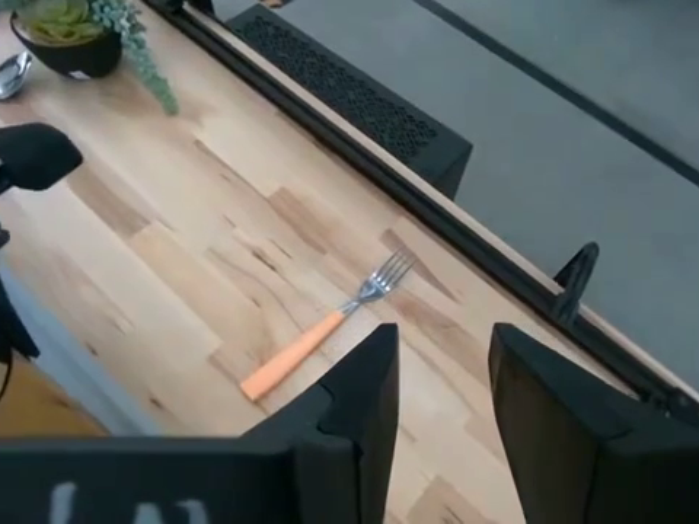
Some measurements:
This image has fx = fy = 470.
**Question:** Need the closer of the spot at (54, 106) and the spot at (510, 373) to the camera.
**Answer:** The spot at (510, 373).

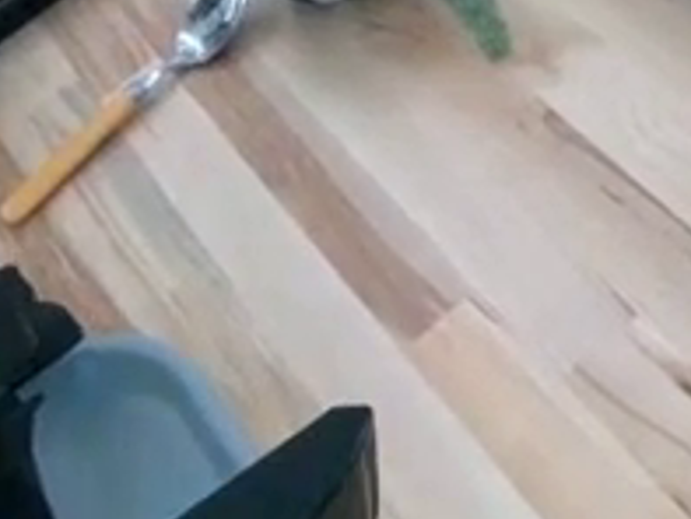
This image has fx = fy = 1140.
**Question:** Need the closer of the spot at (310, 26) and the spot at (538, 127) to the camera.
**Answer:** The spot at (538, 127).

